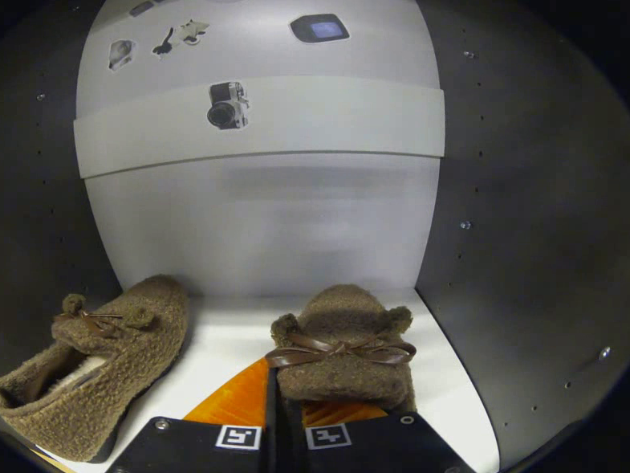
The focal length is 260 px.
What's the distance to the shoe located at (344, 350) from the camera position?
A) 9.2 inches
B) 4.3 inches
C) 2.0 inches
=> B)
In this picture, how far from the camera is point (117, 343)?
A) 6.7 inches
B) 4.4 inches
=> B)
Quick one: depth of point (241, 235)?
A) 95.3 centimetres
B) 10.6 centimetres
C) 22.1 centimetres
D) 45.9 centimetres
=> C)
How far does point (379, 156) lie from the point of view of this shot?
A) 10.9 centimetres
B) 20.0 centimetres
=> B)
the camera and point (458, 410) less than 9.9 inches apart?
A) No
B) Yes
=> B)
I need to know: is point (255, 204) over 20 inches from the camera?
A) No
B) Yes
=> A)
